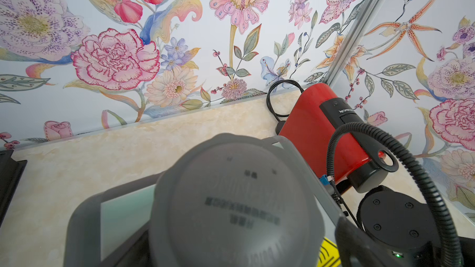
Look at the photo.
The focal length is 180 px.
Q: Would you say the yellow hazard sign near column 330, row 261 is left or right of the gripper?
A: Right
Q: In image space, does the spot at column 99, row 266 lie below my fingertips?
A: Yes
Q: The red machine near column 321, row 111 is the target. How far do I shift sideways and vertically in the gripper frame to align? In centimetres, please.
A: Right: 13.7 centimetres, then down: 3.8 centimetres
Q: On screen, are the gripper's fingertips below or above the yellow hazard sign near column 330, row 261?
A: Above
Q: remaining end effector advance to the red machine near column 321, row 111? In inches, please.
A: About 10.0 inches
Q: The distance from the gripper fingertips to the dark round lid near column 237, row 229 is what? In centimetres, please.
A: About 4.2 centimetres
